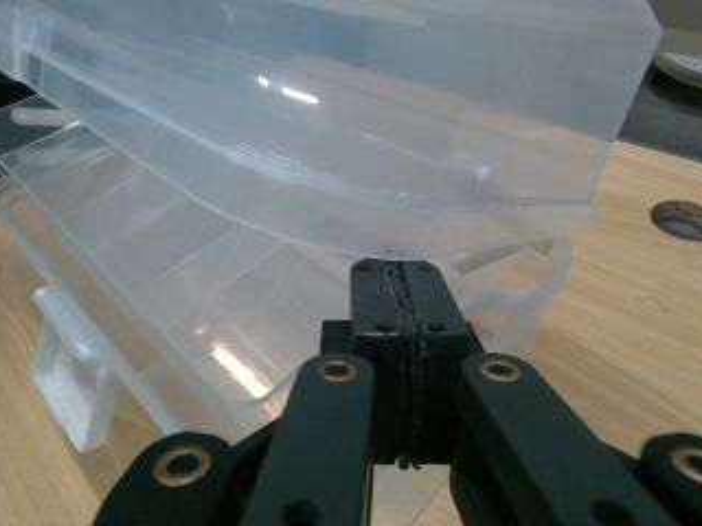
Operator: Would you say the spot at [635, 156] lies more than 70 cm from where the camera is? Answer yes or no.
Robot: no
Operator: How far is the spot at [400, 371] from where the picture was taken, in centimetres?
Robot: 8.5
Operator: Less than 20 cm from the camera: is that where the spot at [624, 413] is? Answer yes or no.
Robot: no
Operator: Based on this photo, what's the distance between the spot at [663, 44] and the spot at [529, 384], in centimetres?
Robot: 146.2
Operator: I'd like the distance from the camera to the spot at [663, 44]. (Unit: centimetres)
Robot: 118.7
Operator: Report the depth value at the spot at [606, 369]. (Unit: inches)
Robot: 11.1
